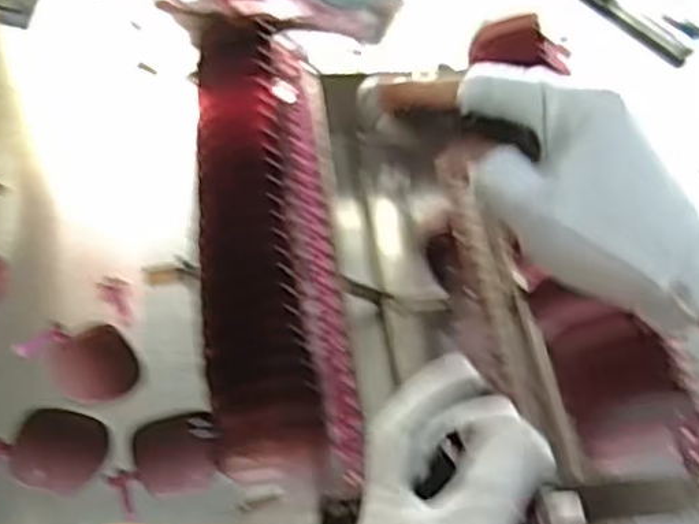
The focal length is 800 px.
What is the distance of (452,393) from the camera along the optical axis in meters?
0.329

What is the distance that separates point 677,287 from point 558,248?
0.044 m

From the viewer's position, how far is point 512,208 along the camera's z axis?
310 mm

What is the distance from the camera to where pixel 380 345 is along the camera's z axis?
0.500 m

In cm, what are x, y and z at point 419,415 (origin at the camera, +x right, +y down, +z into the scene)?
(2.8, 6.4, 32.6)

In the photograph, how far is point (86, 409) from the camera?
442mm

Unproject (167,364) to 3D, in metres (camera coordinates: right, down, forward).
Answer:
(-0.109, 0.063, 0.469)

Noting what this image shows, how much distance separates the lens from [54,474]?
52.8cm

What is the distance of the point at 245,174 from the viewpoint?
448 millimetres

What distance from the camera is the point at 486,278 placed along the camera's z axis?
1.519ft

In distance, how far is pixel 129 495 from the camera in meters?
0.416

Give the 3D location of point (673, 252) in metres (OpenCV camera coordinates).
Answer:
(0.116, -0.001, 0.302)

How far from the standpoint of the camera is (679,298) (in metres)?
0.302
